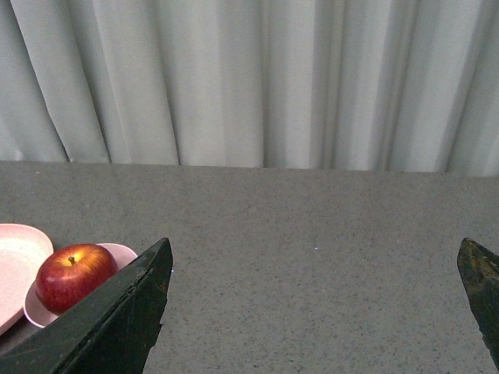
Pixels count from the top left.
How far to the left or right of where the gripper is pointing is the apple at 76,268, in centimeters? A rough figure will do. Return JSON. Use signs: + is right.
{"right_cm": -22}
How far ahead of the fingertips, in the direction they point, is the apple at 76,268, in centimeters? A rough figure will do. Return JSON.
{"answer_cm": 18}
